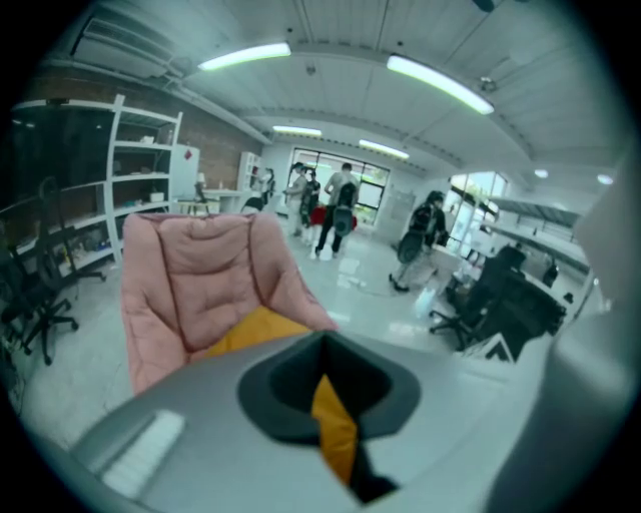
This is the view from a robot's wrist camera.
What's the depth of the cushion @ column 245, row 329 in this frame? Looks like 41.9 cm.
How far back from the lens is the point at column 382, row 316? Estimated at 149.6 cm.
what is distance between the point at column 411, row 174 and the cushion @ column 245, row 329 Roughly 559.9 cm.
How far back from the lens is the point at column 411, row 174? 406.8 cm, roughly.
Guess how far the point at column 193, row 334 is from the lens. Around 39.9 cm.
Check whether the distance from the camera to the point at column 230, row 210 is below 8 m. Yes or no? yes
